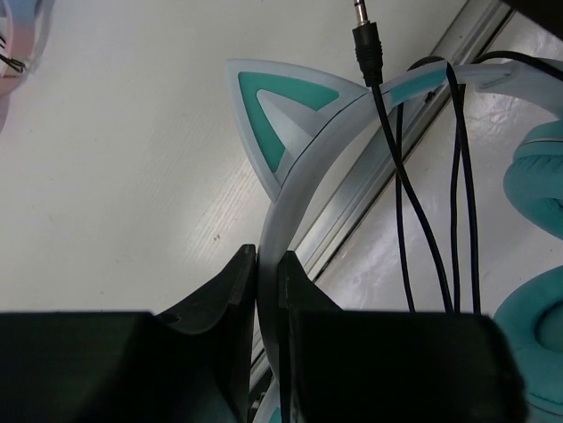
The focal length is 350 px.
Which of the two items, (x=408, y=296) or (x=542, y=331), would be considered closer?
(x=542, y=331)

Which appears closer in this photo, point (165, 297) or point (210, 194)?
point (210, 194)

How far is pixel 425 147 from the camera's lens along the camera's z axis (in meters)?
0.36

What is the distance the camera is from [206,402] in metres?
0.07

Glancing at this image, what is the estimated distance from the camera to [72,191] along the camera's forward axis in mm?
418

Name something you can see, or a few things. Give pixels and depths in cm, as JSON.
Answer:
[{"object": "grooved aluminium rail", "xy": [349, 208], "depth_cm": 39.2}, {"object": "plug", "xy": [365, 34], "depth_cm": 11.7}, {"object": "pale headband", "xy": [305, 163], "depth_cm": 12.5}]

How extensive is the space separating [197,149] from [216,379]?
1.163 feet

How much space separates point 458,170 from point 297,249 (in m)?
0.19

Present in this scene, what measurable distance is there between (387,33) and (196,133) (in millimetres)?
224

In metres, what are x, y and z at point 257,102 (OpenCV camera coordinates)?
(-0.009, -0.039, 0.126)

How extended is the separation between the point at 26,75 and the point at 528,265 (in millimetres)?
600

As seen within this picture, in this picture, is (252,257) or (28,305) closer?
(252,257)

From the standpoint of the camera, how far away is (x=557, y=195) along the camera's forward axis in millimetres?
144

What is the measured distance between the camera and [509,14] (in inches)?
13.31

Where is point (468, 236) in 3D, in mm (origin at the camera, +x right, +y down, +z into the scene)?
(203, 27, 377)

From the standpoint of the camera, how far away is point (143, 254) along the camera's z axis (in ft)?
1.40

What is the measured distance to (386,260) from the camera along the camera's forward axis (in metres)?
0.39

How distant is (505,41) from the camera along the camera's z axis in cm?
33.5
